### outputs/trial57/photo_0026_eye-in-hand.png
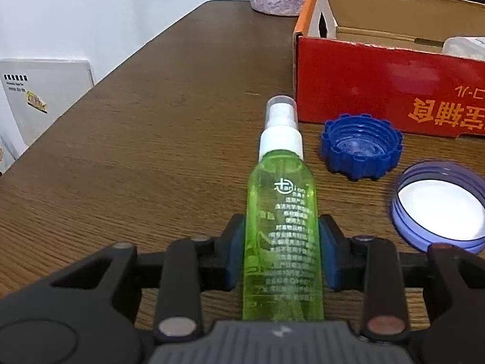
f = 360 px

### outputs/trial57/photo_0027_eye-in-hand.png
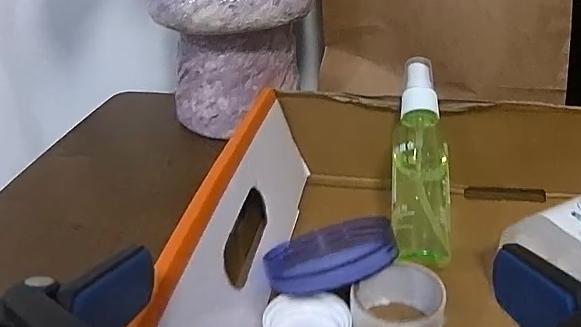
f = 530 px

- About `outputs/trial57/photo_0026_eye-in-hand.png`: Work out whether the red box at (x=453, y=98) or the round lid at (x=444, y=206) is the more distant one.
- The red box is more distant.
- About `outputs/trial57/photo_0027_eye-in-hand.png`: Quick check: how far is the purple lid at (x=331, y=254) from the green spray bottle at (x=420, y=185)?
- Best guess: 2.6 in.
